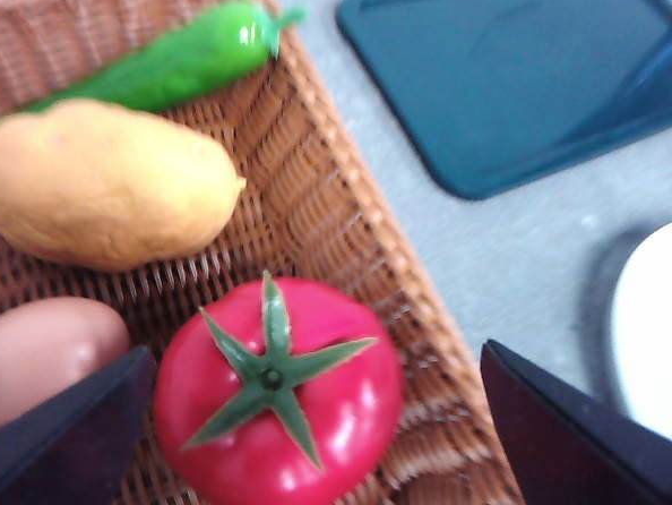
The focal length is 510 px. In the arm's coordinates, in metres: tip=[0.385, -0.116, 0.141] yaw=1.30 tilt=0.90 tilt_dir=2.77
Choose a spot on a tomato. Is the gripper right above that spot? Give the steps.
Tomato: at (278, 392)
Where the gripper would land: (308, 391)
Gap right in the picture ≈ -0.009 m
Gap up in the picture ≈ 0.000 m
Picture right, in the arm's axes = (cos(yaw), sin(yaw)) = (cos(1.30), sin(1.30)) = (0.267, 0.964)
Picture up, in the arm's axes = (-sin(yaw), cos(yaw)) = (-0.964, 0.267)
Move = gap right × picture right + gap up × picture up = -0.009 × (0.267, 0.964) + 0.000 × (-0.964, 0.267) = (-0.002, -0.009) m
Target = tip + move = (0.385, -0.116) + (-0.002, -0.009) = (0.383, -0.125) m
Length of the move = √((-0.002)² + (-0.009)²) = 0.009 m
Lined up (within 0.02 m)? 0.009 < 0.02, so yes
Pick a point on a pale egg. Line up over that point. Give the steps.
Pale egg: at (33, 356)
Where the gripper would land: (308, 391)
Gap right in the picture ≈ -0.088 m
Gap up in the picture ≈ 0.016 m
Picture right, in the arm's axes = (cos(yaw), sin(yaw)) = (cos(1.30), sin(1.30)) = (0.267, 0.964)
Picture up, in the arm's axes = (-sin(yaw), cos(yaw)) = (-0.964, 0.267)
Move = gap right × picture right + gap up × picture up = -0.088 × (0.267, 0.964) + 0.016 × (-0.964, 0.267) = (-0.039, -0.081) m
Target = tip + move = (0.385, -0.116) + (-0.039, -0.081) = (0.346, -0.197) m
Length of the move = √((-0.039)² + (-0.081)²) = 0.090 m
Already lined up (within 0.02 m)? 0.090 ≥ 0.02, so no
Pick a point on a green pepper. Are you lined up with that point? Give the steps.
Green pepper: at (169, 66)
Where the gripper would land: (308, 391)
Gap right in the picture ≈ -0.060 m
Gap up in the picture ≈ 0.138 m
Picture right, in the arm's axes = (cos(yaw), sin(yaw)) = (cos(1.30), sin(1.30)) = (0.267, 0.964)
Picture up, in the arm's axes = (-sin(yaw), cos(yaw)) = (-0.964, 0.267)
Move = gap right × picture right + gap up × picture up = -0.060 × (0.267, 0.964) + 0.138 × (-0.964, 0.267) = (-0.149, -0.021) m
Target = tip + move = (0.385, -0.116) + (-0.149, -0.021) = (0.236, -0.137) m
Length of the move = √((-0.149)² + (-0.021)²) = 0.150 m
Lined up (within 0.02 m)? 0.150 ≥ 0.02, so no
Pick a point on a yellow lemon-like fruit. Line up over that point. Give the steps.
Yellow lemon-like fruit: at (108, 182)
Where the gripper would land: (308, 391)
Gap right in the picture ≈ -0.070 m
Gap up in the picture ≈ 0.071 m
Picture right, in the arm's axes = (cos(yaw), sin(yaw)) = (cos(1.30), sin(1.30)) = (0.267, 0.964)
Picture up, in the arm's axes = (-sin(yaw), cos(yaw)) = (-0.964, 0.267)
Move = gap right × picture right + gap up × picture up = -0.070 × (0.267, 0.964) + 0.071 × (-0.964, 0.267) = (-0.087, -0.049) m
Target = tip + move = (0.385, -0.116) + (-0.087, -0.049) = (0.298, -0.165) m
Length of the move = √((-0.087)² + (-0.049)²) = 0.100 m
Already lined up (within 0.02 m)? 0.100 ≥ 0.02, so no
